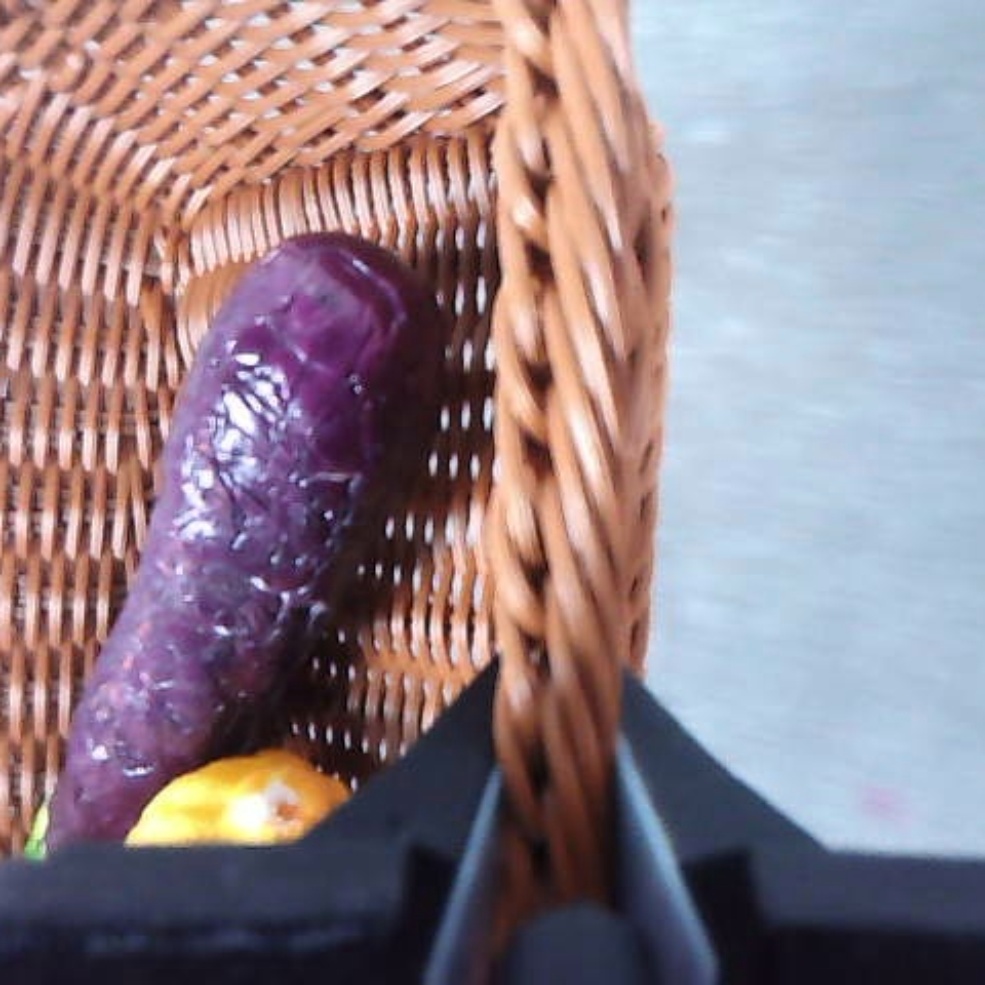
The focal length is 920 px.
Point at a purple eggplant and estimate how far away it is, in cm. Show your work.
Pixel: (310, 395)
Edges: (164, 784), (372, 244)
Size in the image = √((372 - 164)² + (784 - 244)²) = 579 px
True size ≈ 10.7 cm
Depth = focal length · true size / size in the image = 920 · 10.7 / 579 = 17.0 cm
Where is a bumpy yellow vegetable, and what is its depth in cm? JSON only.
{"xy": [265, 799], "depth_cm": 15.8}
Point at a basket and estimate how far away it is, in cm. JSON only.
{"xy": [105, 154], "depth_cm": 22.5}
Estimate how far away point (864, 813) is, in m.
0.298
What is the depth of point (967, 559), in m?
0.300
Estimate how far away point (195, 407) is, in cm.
17.2
